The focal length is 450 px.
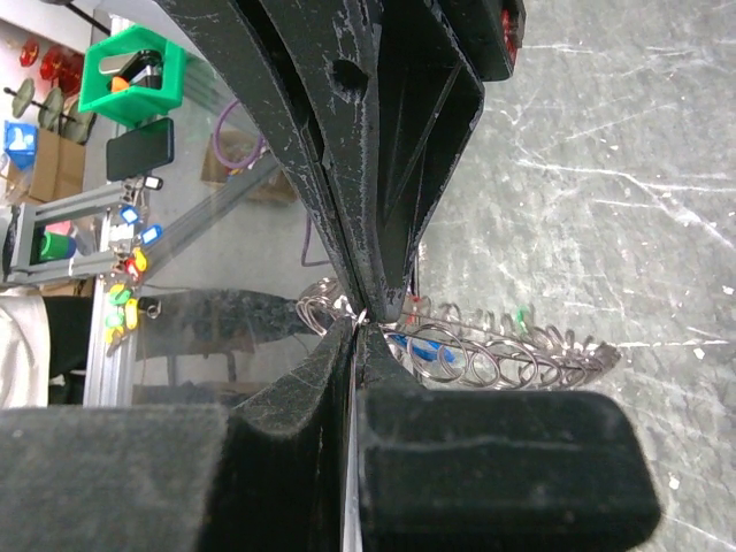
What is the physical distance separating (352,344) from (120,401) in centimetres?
72.7

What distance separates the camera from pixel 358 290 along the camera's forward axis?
0.140 m

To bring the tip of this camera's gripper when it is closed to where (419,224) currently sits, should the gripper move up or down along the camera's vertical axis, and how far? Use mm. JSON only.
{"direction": "up", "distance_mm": 32}

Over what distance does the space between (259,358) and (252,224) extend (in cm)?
18.6

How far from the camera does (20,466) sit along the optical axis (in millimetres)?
32

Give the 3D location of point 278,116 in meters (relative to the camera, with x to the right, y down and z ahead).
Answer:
(-0.023, -0.037, 0.108)

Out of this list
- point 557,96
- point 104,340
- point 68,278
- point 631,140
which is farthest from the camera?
point 68,278

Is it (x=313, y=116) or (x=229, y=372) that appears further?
(x=229, y=372)

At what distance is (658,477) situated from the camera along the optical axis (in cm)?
38.2

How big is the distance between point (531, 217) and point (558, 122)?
0.106 m

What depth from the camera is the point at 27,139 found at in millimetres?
2067

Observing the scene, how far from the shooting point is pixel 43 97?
238.4 cm

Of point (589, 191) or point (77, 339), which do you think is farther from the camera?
point (77, 339)

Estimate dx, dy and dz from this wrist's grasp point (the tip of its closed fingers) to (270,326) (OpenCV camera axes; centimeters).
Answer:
(-13.6, 5.3, 44.7)

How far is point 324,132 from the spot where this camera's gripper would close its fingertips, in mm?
67

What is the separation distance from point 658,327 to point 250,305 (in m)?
0.478

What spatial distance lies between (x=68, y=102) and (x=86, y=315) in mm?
2016

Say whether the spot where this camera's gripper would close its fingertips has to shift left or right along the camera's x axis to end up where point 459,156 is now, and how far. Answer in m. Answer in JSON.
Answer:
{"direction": "right", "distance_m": 0.030}

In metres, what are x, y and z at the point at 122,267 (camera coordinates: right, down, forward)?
(-0.421, -0.009, 0.744)

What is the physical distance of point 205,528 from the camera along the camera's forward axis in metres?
0.031

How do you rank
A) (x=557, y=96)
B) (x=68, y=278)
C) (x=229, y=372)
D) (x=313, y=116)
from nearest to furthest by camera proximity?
1. (x=313, y=116)
2. (x=557, y=96)
3. (x=229, y=372)
4. (x=68, y=278)

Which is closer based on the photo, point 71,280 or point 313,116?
point 313,116

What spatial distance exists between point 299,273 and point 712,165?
455 millimetres

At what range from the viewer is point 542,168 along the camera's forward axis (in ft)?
1.547

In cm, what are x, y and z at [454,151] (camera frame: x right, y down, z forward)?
(2.5, -3.9, 14.5)

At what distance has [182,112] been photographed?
0.746m

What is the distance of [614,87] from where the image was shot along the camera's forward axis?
45.3cm
